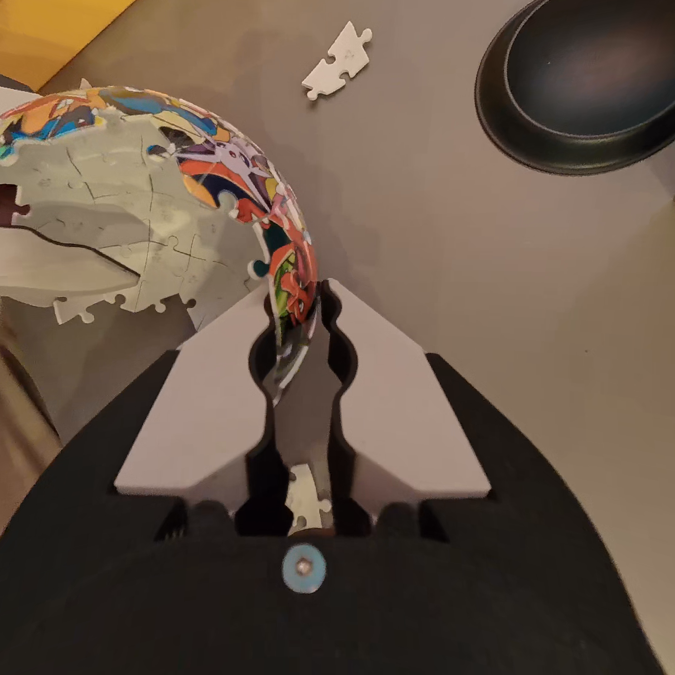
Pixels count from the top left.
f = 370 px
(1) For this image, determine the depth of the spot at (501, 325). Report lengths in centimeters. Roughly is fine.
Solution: Approximately 18 cm.
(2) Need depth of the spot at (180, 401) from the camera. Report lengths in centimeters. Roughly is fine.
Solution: The camera is 8 cm from the spot at (180, 401).
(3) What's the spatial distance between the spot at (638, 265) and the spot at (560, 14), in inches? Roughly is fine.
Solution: roughly 5 in
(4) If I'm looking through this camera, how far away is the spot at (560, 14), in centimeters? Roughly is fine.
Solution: Approximately 16 cm.
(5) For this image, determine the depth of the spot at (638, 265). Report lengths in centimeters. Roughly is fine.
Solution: 17 cm or so.
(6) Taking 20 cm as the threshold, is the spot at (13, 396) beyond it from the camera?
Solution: Yes.
